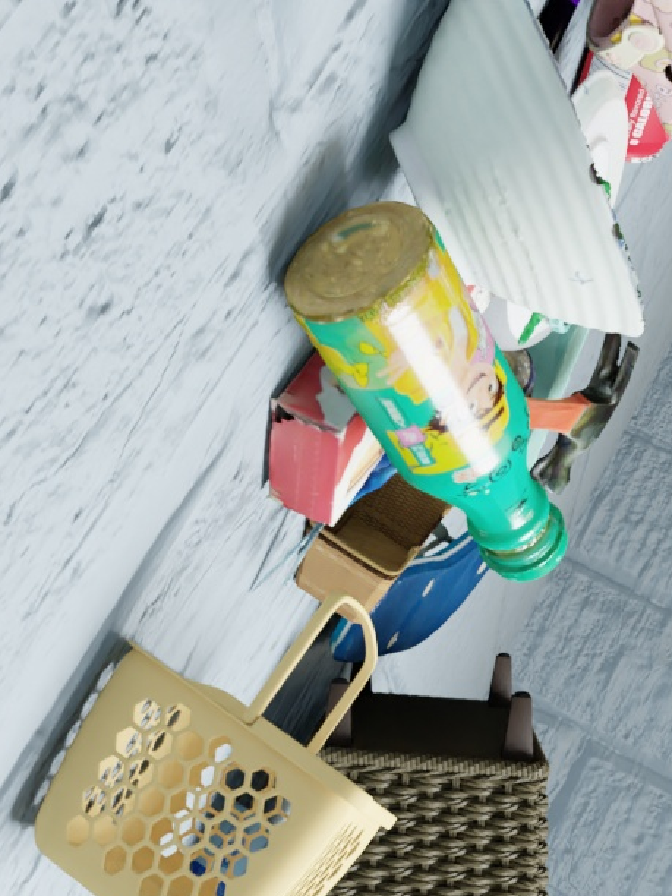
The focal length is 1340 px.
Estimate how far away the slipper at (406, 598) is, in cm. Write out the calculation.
Edge pixels: (332, 658), (477, 544)
Actual span across the line of sight ≈ 14.2 cm
Span in pixels = sqrt((477 - 332)^2 + (658 - 544)^2) = 184 px
Distance = focal length * actual span / span in pixels = 1340 * 14.2 / 184 = 103.4 cm
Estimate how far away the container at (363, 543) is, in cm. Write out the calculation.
Edge pixels: (409, 484), (317, 601)
Actual span across the line of sight ≈ 9.2 cm
Span in pixels = sqrt((409 - 317)^2 + (601 - 484)^2) = 149 px
Distance = focal length * actual span / span in pixels = 1340 * 9.2 / 149 = 82.7 cm
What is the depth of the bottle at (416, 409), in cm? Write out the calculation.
Edge pixels: (334, 217), (538, 578)
Actual span across the line of sight ≈ 18.8 cm
Span in pixels = sqrt((538 - 334)^2 + (578 - 217)^2) = 415 px
Distance = focal length * actual span / span in pixels = 1340 * 18.8 / 415 = 60.7 cm
